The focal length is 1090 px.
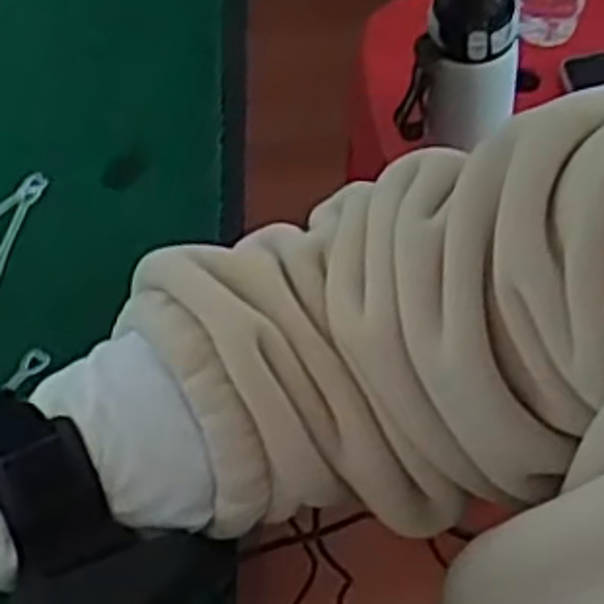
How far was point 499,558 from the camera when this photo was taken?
0.38m

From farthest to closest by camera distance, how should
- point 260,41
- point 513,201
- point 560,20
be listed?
1. point 260,41
2. point 560,20
3. point 513,201

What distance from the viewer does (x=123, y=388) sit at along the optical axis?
40.5 centimetres

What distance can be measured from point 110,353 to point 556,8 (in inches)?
25.25

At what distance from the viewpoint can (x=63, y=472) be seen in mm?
398

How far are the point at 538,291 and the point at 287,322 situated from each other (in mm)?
107

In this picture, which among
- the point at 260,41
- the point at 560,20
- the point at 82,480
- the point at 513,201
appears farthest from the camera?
the point at 260,41

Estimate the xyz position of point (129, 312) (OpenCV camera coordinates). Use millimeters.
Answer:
(-70, 4, 445)

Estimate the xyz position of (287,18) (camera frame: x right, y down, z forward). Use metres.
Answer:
(-0.022, -0.432, 1.644)

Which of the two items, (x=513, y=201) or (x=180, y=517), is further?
(x=180, y=517)

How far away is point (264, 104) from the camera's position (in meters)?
1.66

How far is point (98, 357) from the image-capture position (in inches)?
16.98

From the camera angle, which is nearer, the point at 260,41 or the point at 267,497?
the point at 267,497

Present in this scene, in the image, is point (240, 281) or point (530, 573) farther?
point (240, 281)

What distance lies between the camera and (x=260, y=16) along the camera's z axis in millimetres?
1640

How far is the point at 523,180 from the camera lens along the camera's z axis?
0.36m

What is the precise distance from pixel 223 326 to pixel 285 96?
1300mm

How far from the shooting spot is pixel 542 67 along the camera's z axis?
0.97m

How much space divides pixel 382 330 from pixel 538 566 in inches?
3.70

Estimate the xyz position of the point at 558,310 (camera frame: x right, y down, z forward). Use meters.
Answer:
(0.080, 0.003, 0.338)

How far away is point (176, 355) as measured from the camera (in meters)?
0.41

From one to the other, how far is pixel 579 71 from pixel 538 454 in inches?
25.42

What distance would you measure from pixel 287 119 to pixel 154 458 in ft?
4.33
